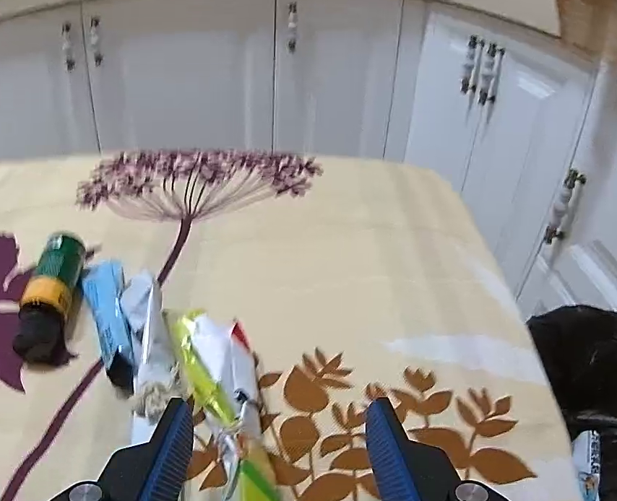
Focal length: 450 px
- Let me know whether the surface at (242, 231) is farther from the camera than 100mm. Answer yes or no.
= yes
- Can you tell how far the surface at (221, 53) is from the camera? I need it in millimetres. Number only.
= 938
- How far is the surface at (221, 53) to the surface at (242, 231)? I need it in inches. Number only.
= 32.9
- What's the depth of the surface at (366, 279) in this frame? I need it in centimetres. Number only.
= 22.0
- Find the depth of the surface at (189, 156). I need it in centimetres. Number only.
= 32.5
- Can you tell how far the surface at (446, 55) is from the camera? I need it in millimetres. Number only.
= 865
